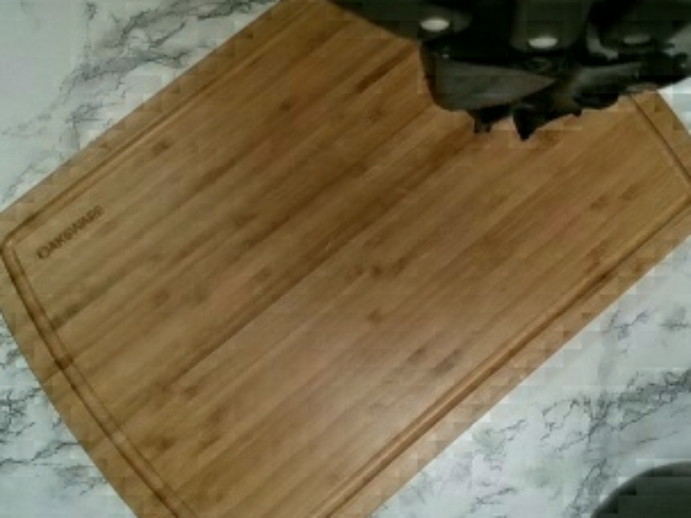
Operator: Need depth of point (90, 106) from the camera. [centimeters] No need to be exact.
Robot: 49 cm.
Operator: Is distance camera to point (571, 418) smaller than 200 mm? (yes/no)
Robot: No.
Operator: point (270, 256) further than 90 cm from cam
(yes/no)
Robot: No.
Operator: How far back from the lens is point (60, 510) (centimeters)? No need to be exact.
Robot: 44 cm.
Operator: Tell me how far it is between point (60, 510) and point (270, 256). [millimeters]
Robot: 198 mm.
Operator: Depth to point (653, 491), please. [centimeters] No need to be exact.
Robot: 40 cm.
